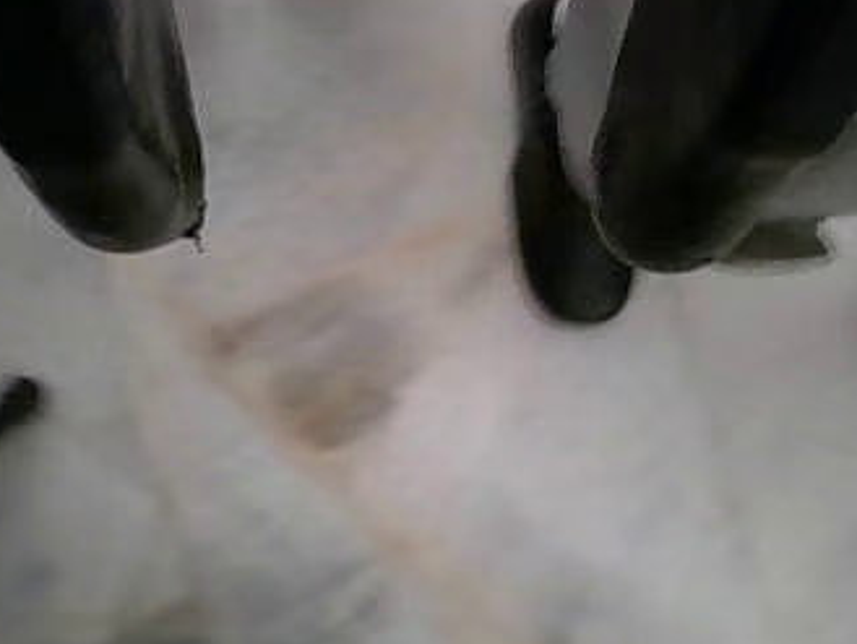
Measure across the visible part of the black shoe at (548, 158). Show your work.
Actual size ≈ 18.0 cm
Endpoints: (513, 23), (591, 323)
Size in pixels = √((591 − 513)² + (323 − 23)²) = 310 px
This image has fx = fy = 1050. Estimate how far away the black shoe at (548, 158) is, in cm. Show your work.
Distance = focal length × actual size ÷ size in pixels = 1050 × 18.0 ÷ 310 = 61.0 cm
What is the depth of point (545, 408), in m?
0.60
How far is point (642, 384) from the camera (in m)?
0.60
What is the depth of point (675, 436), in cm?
60.1
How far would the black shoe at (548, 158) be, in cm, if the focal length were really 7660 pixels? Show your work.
Distance = focal length × actual size ÷ size in pixels = 7660 × 18.0 ÷ 310 = 444.8 cm
